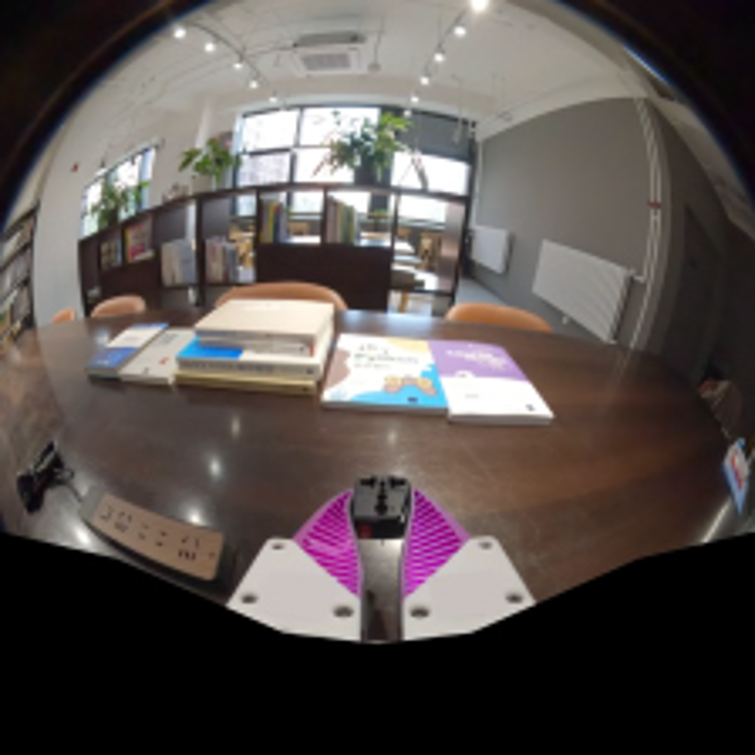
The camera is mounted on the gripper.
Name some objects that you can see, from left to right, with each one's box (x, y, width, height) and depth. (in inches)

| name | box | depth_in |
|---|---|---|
| dark wooden bookshelf | [78, 182, 391, 131] | 59.4 |
| thick white book | [118, 327, 77, 57] | 17.8 |
| green potted plant | [179, 138, 60, 54] | 51.1 |
| thick white book | [179, 327, 155, 54] | 16.9 |
| thick white book | [195, 300, 139, 54] | 18.1 |
| orange chair | [216, 283, 131, 27] | 34.5 |
| green potted plant | [313, 111, 98, 74] | 49.8 |
| purple and white book | [428, 340, 125, 85] | 19.6 |
| orange chair | [445, 303, 108, 31] | 35.5 |
| white radiator | [472, 226, 37, 47] | 178.0 |
| white radiator | [533, 239, 97, 105] | 87.5 |

